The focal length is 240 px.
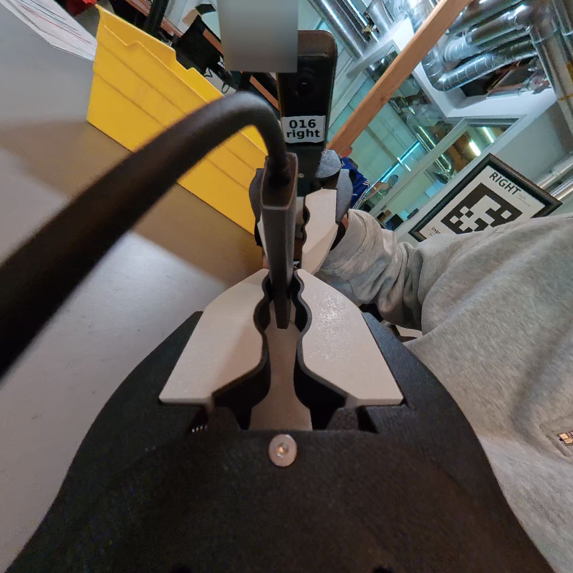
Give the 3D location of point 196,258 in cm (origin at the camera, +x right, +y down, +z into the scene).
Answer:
(-8.9, -2.7, 23.8)

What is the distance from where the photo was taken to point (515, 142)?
7.927ft

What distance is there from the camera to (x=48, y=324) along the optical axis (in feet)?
0.403

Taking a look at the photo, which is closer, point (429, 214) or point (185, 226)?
point (185, 226)

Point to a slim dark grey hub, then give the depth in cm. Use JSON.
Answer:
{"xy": [279, 235], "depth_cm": 8.0}

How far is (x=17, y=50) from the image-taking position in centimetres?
27.8

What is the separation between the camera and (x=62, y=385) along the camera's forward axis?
0.111m

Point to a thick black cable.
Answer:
(124,192)

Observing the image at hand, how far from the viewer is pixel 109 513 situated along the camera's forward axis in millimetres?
42

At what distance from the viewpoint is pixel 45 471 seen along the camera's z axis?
0.300ft

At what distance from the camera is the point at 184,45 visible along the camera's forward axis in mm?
2557

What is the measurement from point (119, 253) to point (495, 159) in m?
1.010

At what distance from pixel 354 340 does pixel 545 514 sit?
0.207 meters

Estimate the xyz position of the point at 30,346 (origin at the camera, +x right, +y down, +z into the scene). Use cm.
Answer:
(-12.0, 2.8, 11.3)

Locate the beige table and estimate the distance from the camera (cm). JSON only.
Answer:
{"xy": [108, 310], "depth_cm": 14.8}

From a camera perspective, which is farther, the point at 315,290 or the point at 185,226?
the point at 185,226

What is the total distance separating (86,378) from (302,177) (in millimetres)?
206

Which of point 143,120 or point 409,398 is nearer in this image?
point 409,398

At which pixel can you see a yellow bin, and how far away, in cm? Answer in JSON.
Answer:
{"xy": [155, 102], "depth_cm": 26.1}

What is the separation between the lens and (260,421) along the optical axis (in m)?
0.165

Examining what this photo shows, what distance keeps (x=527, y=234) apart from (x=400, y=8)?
4505mm
